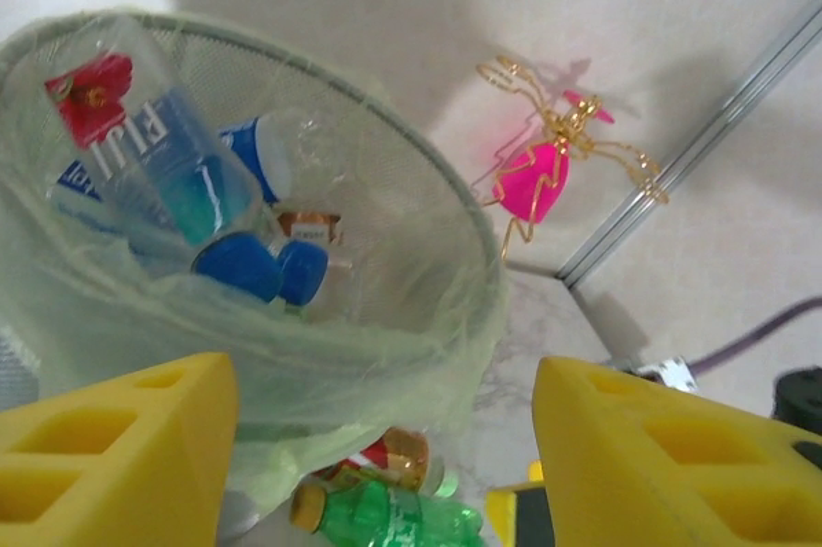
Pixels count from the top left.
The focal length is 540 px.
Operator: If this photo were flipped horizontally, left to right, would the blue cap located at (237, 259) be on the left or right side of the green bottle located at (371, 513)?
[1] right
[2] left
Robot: 1
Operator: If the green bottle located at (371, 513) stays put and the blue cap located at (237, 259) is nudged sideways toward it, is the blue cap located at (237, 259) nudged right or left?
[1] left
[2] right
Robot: 2
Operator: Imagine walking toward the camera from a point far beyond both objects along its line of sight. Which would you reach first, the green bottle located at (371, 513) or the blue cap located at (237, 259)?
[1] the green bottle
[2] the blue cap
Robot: 1
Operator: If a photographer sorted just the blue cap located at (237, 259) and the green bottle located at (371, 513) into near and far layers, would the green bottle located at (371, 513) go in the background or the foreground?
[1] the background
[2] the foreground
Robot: 1
